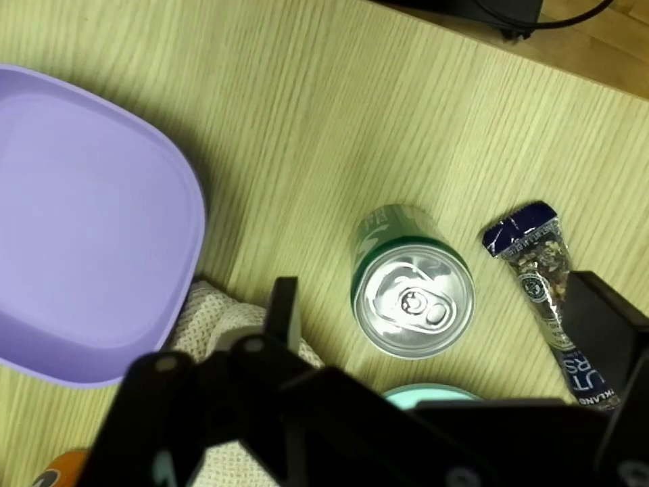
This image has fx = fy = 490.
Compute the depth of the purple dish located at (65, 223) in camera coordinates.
The purple dish located at (65, 223) sits about 332 mm away.

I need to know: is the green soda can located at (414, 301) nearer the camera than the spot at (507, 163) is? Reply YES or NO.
YES

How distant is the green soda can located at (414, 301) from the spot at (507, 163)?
That's roughly 134 mm.

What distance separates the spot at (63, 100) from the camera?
Around 311 mm.

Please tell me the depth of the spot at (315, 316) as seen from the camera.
Looks like 335 mm.

